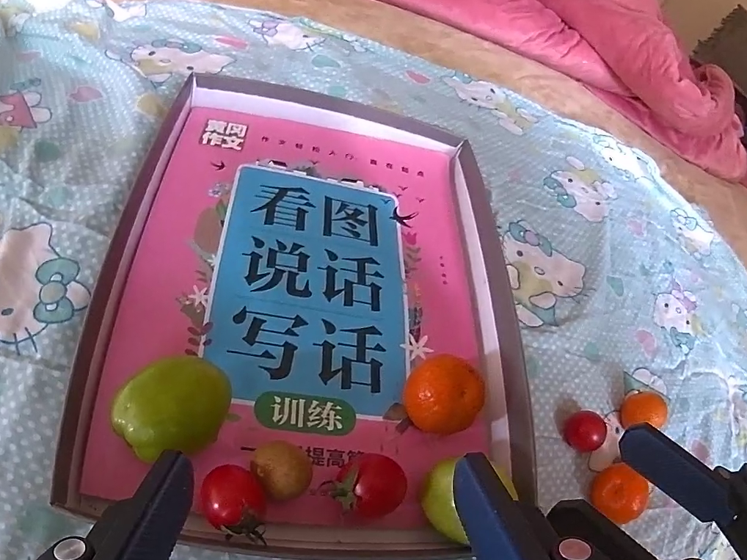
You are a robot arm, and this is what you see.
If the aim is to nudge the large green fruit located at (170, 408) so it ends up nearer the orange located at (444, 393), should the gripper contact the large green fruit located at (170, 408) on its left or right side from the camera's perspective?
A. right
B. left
B

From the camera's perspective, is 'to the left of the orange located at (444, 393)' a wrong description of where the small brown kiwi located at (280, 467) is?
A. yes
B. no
B

